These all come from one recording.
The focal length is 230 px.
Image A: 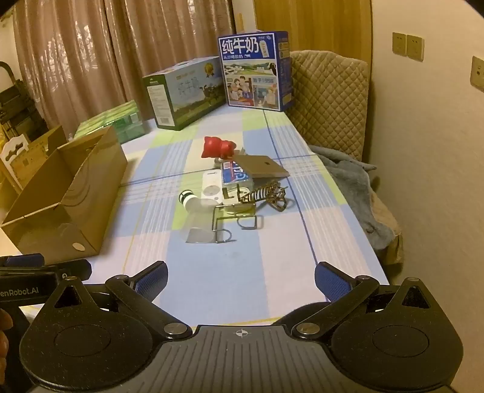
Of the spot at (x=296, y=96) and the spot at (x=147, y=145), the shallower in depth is the spot at (x=147, y=145).
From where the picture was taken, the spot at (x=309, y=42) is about 26.3 inches away.
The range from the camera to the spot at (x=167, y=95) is 24.0 inches.
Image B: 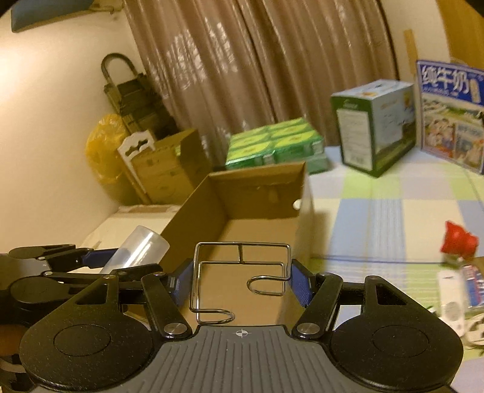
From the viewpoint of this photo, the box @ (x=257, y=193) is 18.3 inches away.
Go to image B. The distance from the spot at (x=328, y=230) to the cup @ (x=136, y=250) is 13.7 inches.
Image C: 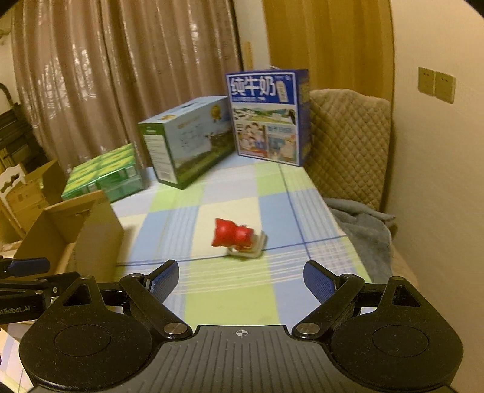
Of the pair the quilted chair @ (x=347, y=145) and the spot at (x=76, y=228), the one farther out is the quilted chair @ (x=347, y=145).
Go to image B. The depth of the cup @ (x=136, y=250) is 8.0 inches.
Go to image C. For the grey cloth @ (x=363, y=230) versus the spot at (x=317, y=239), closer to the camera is the spot at (x=317, y=239).
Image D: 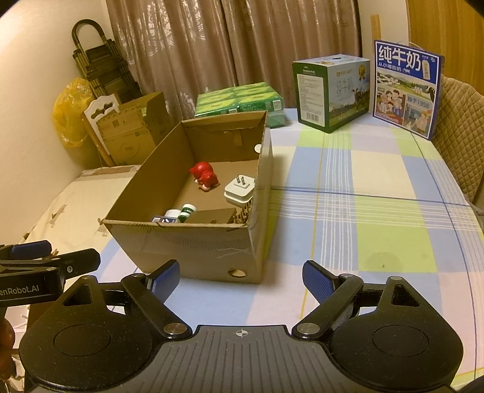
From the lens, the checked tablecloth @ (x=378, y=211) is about 14.6 inches away.
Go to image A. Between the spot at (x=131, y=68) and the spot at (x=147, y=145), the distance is 44.2 inches.
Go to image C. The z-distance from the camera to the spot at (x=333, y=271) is 14.1 inches.
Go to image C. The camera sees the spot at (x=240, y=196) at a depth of 22.3 inches.
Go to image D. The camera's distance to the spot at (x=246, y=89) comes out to 28.1 inches.
